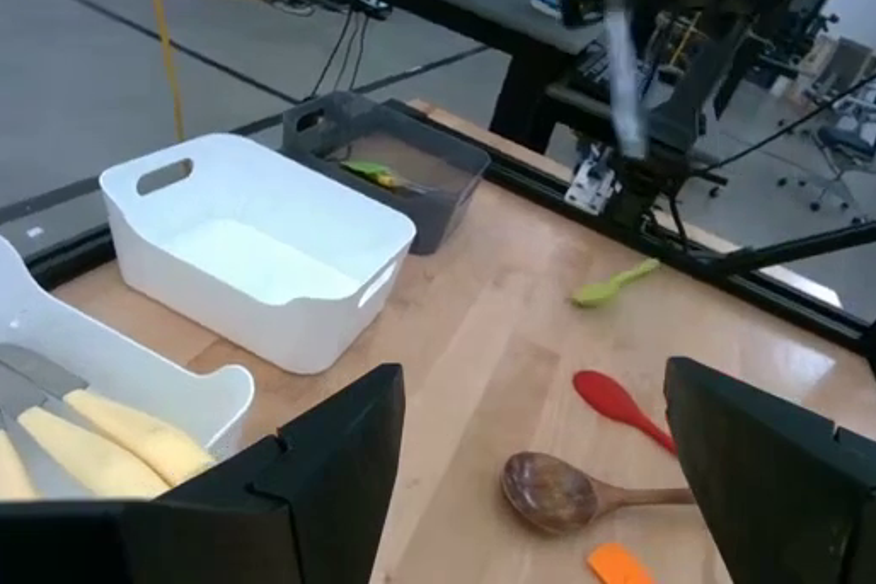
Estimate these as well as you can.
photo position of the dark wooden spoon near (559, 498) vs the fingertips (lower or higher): lower
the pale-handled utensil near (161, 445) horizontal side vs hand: left
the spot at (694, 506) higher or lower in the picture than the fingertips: lower
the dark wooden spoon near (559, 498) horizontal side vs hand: right
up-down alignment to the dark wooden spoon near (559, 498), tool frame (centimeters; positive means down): 19.5
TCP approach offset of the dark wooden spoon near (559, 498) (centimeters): 18.8
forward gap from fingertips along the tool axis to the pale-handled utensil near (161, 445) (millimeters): 92
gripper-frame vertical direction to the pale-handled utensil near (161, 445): down
